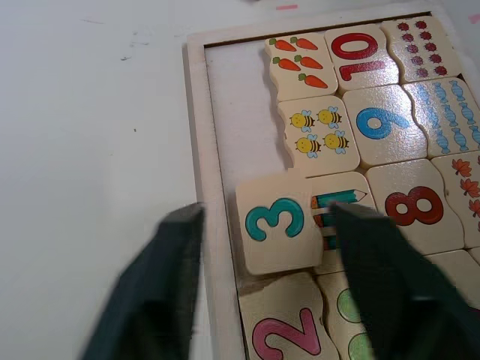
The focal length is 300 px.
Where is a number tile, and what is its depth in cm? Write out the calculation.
Position in the image: (407, 189)
Endpoints: (397, 163), (434, 252)
Apparent span = √((434 - 397)² + (252 - 163)²) = 96 px
Physical span ≈ 3.5 cm
Depth = focal length · physical span / apparent span = 300 · 3.5 / 96 = 10.9 cm
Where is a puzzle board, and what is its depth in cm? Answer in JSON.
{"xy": [250, 151], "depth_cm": 12.4}
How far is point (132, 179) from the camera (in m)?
0.122
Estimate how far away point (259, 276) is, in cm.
10.6
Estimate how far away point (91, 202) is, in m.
0.120
